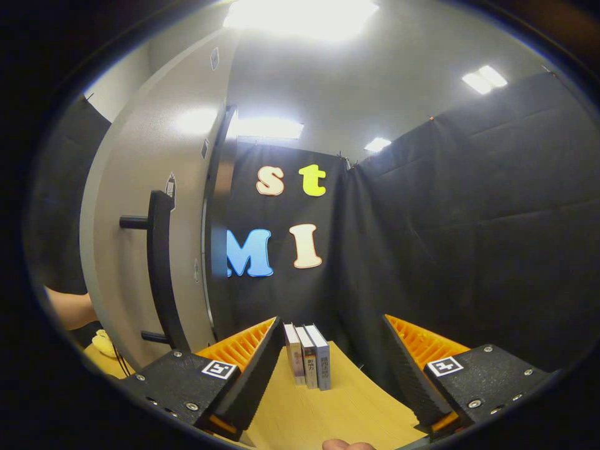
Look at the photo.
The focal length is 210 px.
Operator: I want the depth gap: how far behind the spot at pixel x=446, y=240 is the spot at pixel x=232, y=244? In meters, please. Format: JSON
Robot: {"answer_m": 0.453}
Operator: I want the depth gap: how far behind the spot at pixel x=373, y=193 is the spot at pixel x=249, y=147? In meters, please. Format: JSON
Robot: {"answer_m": 0.326}
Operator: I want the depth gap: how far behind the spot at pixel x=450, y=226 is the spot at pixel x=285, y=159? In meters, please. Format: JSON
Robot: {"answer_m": 0.848}
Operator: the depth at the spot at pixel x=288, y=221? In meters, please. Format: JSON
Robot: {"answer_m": 1.159}
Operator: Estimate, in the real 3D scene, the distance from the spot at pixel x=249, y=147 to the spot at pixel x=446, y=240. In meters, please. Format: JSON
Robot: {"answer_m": 1.417}
